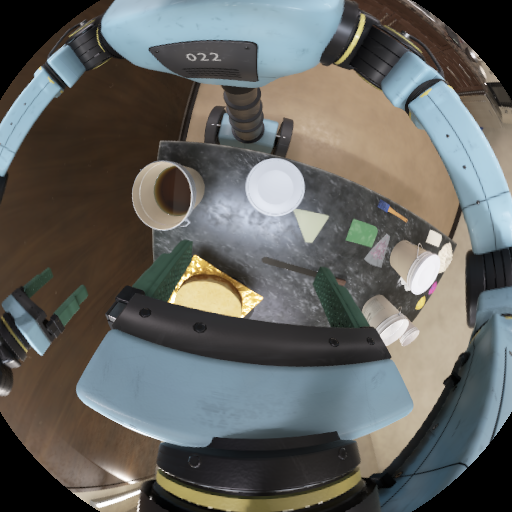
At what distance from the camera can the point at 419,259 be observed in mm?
515

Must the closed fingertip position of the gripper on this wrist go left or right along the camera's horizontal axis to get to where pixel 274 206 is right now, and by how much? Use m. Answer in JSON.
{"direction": "right", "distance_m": 0.063}

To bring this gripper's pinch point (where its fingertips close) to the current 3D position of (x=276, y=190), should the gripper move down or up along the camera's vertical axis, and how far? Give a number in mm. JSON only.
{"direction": "up", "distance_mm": 228}

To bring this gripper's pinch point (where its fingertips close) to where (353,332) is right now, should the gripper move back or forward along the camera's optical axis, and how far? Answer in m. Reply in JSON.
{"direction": "back", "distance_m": 0.086}

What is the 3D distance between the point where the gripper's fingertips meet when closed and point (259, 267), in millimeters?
576

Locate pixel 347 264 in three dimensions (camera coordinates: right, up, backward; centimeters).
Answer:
(40.2, -3.7, -72.4)

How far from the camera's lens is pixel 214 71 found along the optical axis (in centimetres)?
16.4

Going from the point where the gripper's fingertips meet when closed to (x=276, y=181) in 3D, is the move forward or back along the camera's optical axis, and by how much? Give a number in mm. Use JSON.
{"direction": "forward", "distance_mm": 414}

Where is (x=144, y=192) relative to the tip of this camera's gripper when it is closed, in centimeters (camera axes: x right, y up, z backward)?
(-34.6, 20.3, -30.9)

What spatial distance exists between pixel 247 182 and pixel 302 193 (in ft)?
0.625

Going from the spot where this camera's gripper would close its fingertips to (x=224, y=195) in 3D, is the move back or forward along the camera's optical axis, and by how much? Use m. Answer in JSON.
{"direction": "forward", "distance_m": 0.445}

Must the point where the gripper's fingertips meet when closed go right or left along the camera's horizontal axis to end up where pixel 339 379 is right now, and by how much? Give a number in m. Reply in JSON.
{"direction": "right", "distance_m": 0.027}

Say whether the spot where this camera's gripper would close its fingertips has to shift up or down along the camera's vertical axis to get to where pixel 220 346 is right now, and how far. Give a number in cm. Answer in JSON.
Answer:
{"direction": "down", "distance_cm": 2.1}

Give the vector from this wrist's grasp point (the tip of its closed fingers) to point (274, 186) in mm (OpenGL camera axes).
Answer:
(62, 240, -422)

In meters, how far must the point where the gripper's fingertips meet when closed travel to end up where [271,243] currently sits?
0.533

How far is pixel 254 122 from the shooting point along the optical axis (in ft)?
1.986

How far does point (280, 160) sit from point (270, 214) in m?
0.191

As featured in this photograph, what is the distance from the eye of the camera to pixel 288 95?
103.9 centimetres

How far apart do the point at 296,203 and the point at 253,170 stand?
0.185 metres

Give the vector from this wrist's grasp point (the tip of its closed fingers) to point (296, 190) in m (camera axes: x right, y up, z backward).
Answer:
(0.138, 0.230, -0.426)
